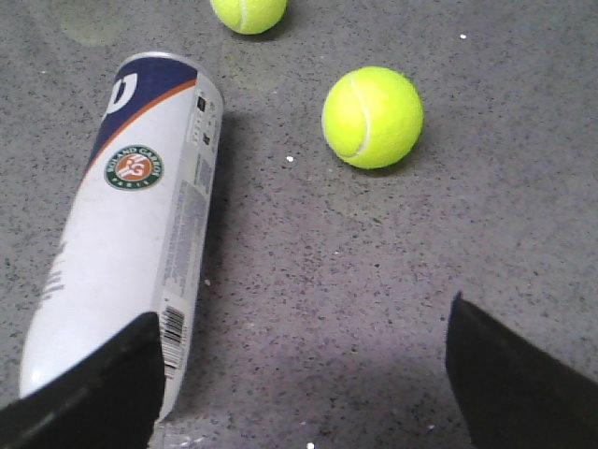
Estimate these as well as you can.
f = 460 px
I need to move sideways to line up with the can near (127, 261), and the move is 8.3 centimetres to the left.
The distance from the camera to the can near (127, 261) comes out to 21.8 centimetres.
